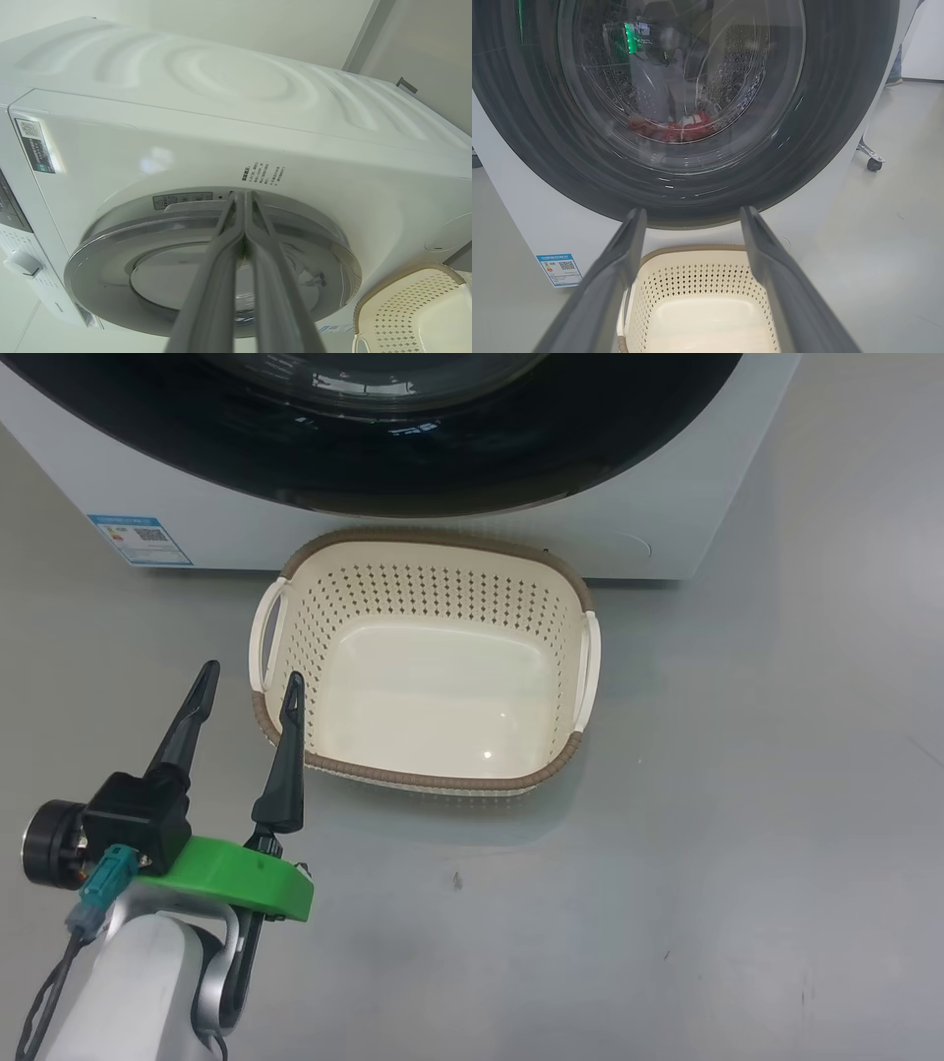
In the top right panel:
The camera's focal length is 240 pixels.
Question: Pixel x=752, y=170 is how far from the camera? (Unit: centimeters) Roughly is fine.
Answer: I'd estimate 35cm.

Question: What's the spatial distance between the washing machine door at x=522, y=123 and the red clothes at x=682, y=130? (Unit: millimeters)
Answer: ~235mm

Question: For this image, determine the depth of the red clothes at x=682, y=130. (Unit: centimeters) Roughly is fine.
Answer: 42cm or so.

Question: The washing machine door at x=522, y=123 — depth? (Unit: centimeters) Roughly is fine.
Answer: That's 25cm.

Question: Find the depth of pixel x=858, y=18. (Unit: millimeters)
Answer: Roughly 264mm.

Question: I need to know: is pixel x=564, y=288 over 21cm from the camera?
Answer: Yes.

